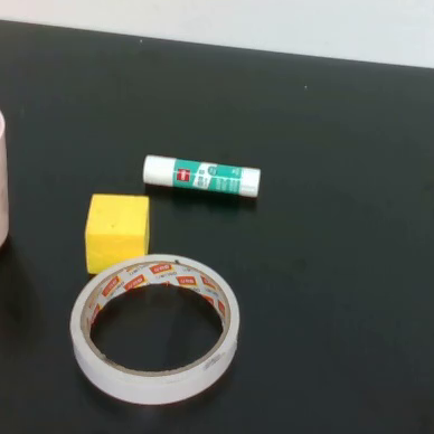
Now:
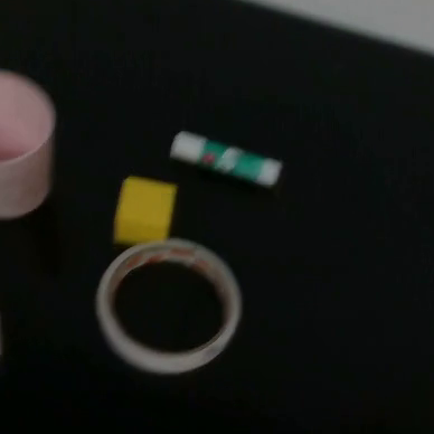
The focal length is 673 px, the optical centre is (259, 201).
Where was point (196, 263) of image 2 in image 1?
[185, 275]
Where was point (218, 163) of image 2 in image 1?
[194, 178]
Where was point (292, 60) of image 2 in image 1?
[249, 92]
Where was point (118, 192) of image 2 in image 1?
[85, 226]
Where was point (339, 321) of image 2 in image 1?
[360, 310]
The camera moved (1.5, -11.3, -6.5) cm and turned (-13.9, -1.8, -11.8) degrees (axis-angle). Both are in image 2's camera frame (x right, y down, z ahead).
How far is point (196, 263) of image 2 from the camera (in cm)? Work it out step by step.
Match in image 1: (185, 275)
Lens distortion: small
Without the rotation = (185, 275) rotated by (13.9, 1.8, 11.8) degrees = (209, 97)
Disparity in y = 97 - 263 = -166 px
Pixels from centre = 97 - 201 = -104 px
Depth = (focal length × move down - pixels from centre × move ahead) / disparity = (673 × (-11.3) - (-104) × (-6.5)) / (-166) = (-7604.9 - 676) / (-166) = -8280.9 / (-166) = 49.9 cm
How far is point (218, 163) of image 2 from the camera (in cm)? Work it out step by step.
Match in image 1: (194, 178)
Lens distortion: small
Without the rotation = (194, 178) rotated by (13.9, 1.8, 11.8) degrees = (237, 0)
Disparity in y = 0 - 163 = -163 px
Pixels from centre = 0 - 201 = -201 px
Depth = (focal length × move down - pixels from centre × move ahead) / disparity = (673 × (-11.3) - (-201) × (-6.5)) / (-163) = (-7604.9 - 1306.5) / (-163) = -8911.4 / (-163) = 54.7 cm
